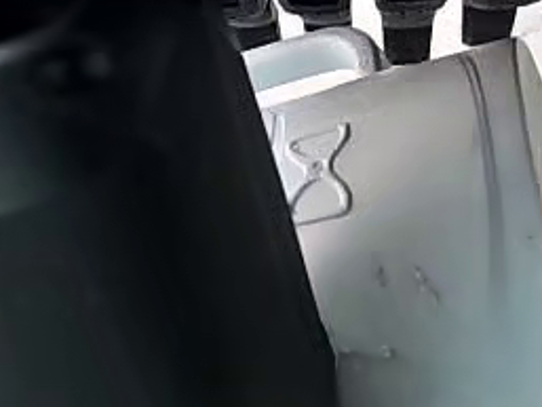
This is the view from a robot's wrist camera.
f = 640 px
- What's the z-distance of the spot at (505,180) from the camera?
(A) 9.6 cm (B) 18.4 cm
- (A) 9.6 cm
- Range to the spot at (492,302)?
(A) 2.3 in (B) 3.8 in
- (B) 3.8 in
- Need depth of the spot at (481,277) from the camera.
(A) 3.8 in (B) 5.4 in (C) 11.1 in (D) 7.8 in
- (A) 3.8 in
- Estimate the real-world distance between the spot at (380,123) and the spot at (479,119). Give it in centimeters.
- 1.6 cm
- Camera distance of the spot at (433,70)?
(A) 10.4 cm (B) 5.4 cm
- (A) 10.4 cm
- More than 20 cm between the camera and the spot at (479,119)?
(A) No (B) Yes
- (A) No
